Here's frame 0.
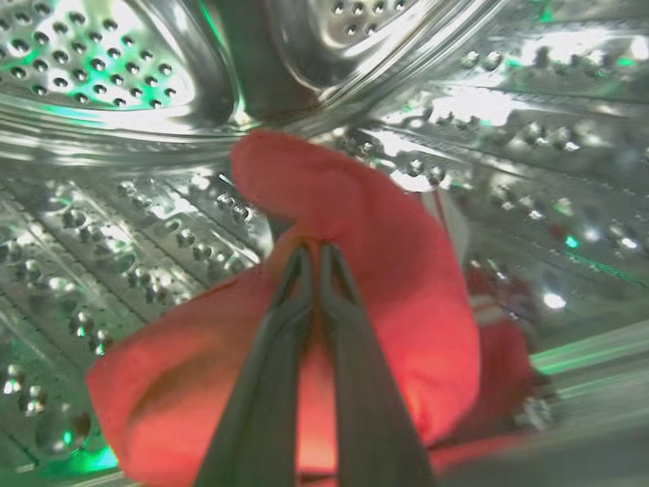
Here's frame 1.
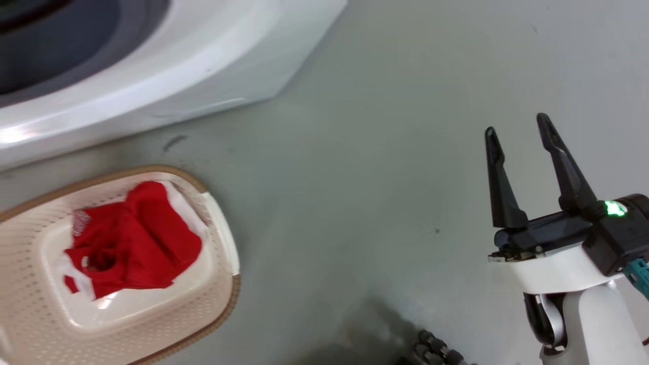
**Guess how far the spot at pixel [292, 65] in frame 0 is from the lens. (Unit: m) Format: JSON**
{"result_m": 0.294}

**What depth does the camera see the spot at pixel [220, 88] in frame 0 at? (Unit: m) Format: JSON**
{"result_m": 0.295}

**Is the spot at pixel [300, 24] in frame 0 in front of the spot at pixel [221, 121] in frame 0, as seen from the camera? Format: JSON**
{"result": true}

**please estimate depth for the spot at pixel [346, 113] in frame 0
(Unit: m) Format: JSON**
{"result_m": 0.314}

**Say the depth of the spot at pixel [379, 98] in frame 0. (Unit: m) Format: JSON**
{"result_m": 0.307}

